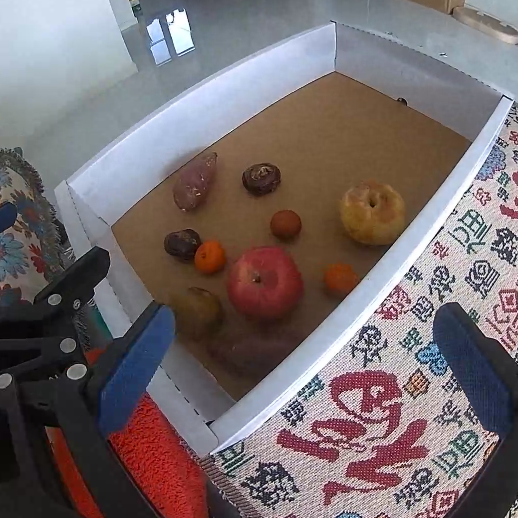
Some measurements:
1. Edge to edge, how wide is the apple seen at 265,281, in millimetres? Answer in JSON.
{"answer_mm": 64}
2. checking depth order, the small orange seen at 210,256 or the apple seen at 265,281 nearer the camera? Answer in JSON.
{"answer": "apple"}
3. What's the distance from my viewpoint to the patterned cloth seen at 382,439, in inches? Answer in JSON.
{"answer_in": 8.3}
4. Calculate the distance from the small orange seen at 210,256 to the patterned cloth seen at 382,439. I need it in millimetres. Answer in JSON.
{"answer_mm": 237}
